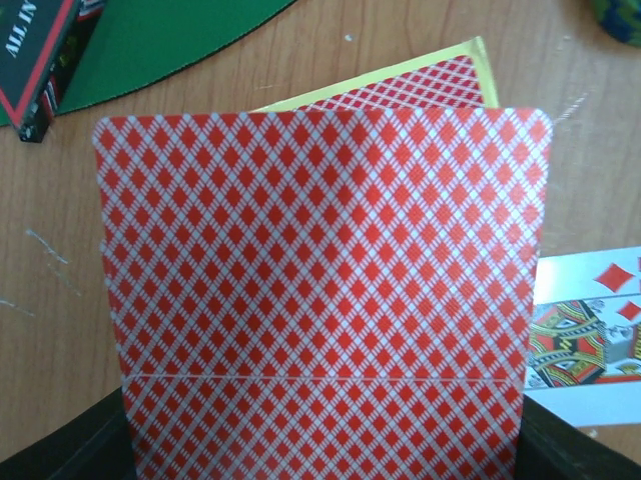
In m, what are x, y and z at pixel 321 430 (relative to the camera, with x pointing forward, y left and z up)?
(0.063, -0.001, -0.031)

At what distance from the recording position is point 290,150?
0.053m

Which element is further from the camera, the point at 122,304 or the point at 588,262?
the point at 588,262

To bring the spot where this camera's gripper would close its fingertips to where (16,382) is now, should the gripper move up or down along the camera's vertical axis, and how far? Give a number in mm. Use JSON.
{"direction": "down", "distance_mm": 24}

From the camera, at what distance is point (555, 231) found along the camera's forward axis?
0.133 meters

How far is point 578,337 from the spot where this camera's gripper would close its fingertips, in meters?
0.100

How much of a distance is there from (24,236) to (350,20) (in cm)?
14.7

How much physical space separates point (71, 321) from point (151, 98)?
9.3 centimetres

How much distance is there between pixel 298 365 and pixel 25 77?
14.1 centimetres

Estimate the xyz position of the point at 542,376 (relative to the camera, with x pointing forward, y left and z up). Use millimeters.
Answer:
(139, -81, -48)

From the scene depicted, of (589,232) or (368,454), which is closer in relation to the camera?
(368,454)

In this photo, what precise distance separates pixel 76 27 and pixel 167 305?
123mm

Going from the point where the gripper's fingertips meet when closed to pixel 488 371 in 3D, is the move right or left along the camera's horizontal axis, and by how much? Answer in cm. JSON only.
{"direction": "right", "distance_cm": 2.5}

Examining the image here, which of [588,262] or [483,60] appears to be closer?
[483,60]

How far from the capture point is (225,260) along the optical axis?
58 mm

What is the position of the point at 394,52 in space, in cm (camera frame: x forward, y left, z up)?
(13.1, -2.6, 6.4)

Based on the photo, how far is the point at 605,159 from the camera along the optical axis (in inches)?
5.07

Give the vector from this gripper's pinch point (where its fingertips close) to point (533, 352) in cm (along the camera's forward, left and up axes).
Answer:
(4.3, -7.7, -0.5)

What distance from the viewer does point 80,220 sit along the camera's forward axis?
149 mm

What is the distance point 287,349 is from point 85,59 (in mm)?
139

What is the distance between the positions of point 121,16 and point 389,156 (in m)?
0.133

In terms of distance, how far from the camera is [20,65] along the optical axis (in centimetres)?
13.1

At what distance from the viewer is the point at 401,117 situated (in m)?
0.051

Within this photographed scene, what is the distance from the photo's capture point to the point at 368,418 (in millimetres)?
62

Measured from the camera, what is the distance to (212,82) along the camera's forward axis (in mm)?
138

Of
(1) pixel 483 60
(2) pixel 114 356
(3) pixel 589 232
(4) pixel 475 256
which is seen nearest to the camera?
(4) pixel 475 256

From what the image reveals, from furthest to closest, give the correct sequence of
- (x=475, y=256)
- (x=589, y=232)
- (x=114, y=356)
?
(x=114, y=356), (x=589, y=232), (x=475, y=256)
